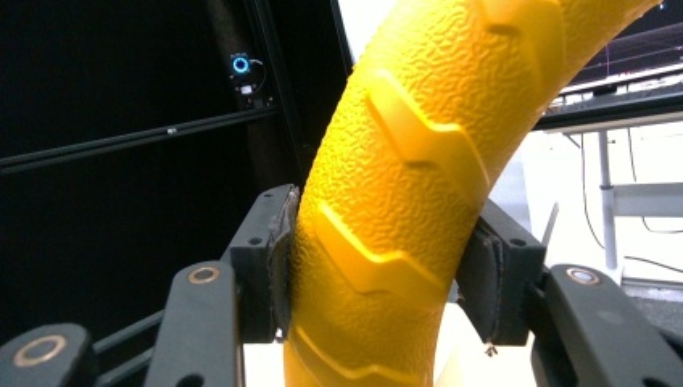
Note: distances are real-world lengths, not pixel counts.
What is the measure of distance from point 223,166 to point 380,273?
142.3cm

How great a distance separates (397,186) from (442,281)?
2.4 centimetres

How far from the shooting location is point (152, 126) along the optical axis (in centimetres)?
120.6

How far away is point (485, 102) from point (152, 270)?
54.20 inches

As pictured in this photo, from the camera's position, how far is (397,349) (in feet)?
0.248

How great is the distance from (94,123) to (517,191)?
1.635 meters

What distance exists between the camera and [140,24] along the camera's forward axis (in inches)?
46.19

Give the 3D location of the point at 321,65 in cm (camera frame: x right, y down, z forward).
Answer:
(-7.4, -51.1, 138.2)

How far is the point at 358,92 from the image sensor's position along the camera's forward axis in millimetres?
70

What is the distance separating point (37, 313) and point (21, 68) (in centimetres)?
69.0

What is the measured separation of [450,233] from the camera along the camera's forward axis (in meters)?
0.071

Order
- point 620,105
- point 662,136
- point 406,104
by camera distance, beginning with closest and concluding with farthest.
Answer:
point 406,104 < point 620,105 < point 662,136

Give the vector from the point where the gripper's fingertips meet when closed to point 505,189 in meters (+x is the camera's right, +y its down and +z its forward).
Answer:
(0.738, -0.031, 1.467)

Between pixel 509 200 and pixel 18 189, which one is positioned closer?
pixel 18 189

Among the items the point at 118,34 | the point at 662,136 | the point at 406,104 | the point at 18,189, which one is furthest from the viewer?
the point at 662,136

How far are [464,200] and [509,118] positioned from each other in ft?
0.057

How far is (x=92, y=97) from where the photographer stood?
1070mm

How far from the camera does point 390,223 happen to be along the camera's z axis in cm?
6.8

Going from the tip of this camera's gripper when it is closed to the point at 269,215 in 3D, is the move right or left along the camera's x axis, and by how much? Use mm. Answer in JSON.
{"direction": "left", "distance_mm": 26}

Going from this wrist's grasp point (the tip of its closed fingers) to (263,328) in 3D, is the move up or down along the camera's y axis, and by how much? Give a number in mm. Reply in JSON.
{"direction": "down", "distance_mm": 21}

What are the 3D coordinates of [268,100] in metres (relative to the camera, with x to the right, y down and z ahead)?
(-0.303, -0.395, 1.475)

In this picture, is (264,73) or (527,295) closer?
(527,295)

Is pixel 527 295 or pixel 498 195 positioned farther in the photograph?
pixel 498 195

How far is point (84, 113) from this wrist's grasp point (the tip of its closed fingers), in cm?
125.5

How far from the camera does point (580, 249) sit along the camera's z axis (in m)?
1.616

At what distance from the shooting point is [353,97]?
0.071m

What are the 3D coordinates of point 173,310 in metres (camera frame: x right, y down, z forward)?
(-0.029, 0.020, 0.061)
